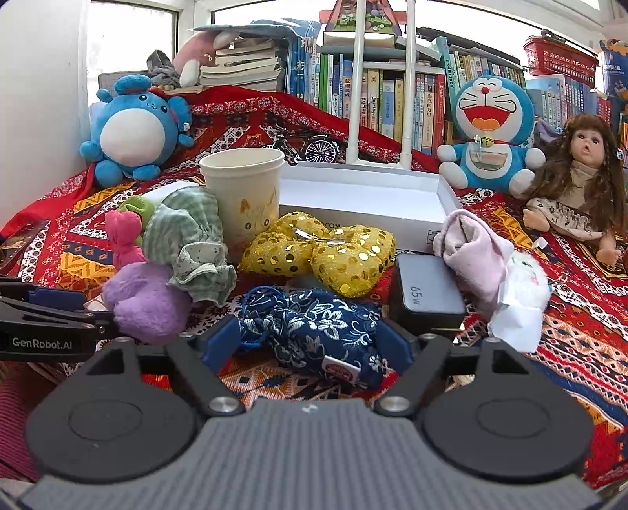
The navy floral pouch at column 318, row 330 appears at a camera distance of 15.7 cm.
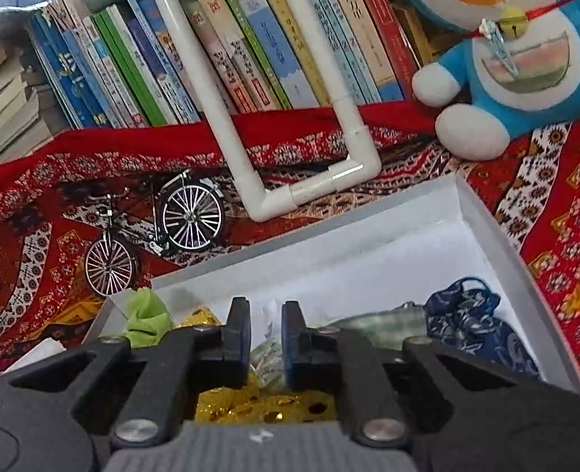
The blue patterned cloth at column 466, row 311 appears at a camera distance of 18.5 cm.
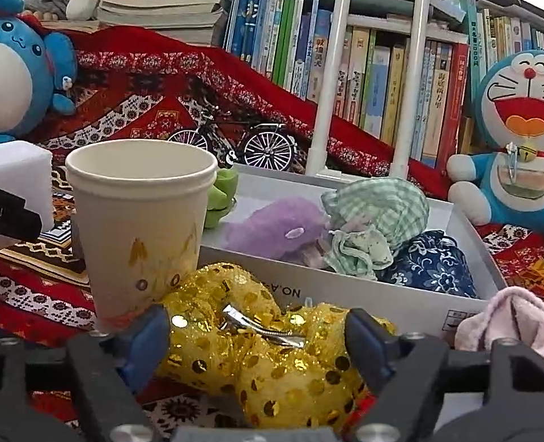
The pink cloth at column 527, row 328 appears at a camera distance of 15.9 cm.
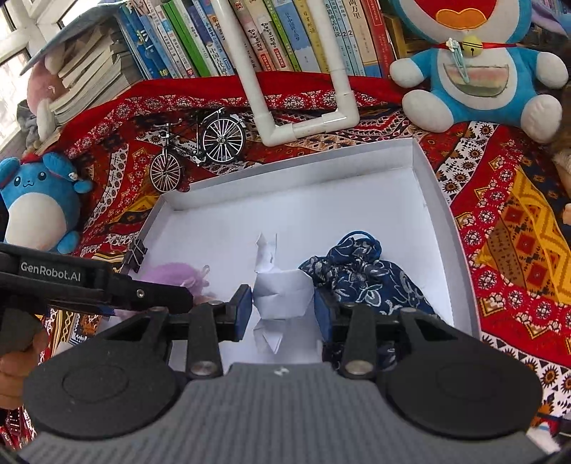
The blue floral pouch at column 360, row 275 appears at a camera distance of 15.2 cm.
